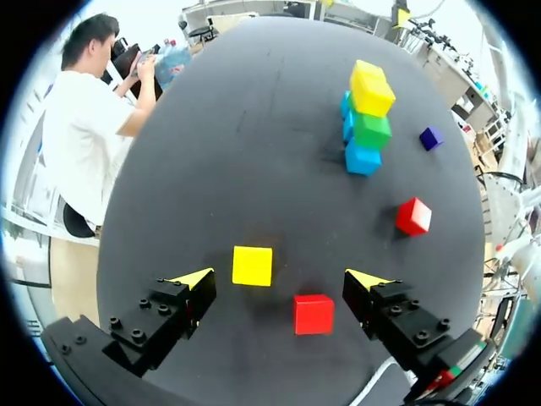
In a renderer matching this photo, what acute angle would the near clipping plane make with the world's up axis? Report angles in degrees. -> approx. 73°
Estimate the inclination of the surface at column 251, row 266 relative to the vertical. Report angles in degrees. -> approx. 89°
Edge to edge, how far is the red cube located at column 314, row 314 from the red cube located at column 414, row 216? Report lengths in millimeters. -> approx. 112 millimetres
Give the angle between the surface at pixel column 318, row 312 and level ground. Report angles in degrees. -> approx. 2°
